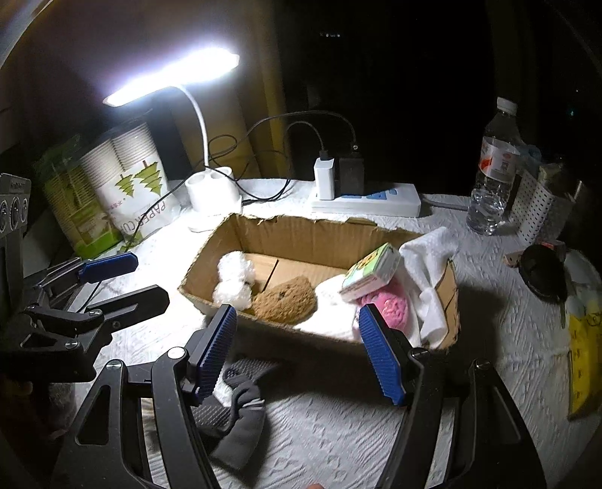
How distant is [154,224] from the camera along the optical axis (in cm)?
38.3

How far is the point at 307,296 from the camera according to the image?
0.757ft

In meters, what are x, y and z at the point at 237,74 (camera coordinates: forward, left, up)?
(0.407, 0.137, 0.386)

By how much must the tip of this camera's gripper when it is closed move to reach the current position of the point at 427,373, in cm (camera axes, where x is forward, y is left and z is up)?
(-6.7, -4.4, -0.8)

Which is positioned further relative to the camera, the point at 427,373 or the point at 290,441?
the point at 290,441

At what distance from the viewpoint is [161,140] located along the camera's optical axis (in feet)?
1.56

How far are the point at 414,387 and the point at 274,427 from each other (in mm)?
169

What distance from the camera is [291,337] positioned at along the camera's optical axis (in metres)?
0.20

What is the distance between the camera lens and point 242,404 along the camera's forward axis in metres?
0.16

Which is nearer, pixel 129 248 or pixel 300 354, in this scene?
pixel 300 354

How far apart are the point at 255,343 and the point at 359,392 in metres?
0.12

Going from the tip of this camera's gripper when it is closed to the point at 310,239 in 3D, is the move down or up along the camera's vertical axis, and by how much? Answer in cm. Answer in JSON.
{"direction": "up", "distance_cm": 4.3}

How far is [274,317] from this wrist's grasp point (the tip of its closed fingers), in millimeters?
96

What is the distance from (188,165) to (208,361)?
599mm

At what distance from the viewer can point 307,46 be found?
397 millimetres

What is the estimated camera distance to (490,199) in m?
0.26

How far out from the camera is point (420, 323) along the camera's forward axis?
20.0 centimetres

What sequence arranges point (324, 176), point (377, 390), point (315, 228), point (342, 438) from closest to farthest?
point (342, 438) < point (377, 390) < point (315, 228) < point (324, 176)

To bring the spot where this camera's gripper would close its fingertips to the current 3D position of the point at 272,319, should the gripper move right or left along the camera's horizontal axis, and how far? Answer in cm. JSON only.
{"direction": "left", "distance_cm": 2.6}

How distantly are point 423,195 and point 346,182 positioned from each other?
16.6 centimetres

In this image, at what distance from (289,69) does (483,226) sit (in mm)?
535

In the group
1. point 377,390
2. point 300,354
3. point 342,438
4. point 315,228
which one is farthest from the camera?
point 315,228

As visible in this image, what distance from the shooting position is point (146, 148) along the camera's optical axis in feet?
1.03

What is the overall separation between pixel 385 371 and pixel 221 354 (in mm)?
69

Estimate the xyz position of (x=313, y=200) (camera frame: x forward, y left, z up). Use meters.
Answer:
(0.377, -0.026, 0.074)

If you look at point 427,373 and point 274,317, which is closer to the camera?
point 427,373

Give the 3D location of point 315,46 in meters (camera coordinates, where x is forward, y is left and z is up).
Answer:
(0.394, -0.042, 0.469)
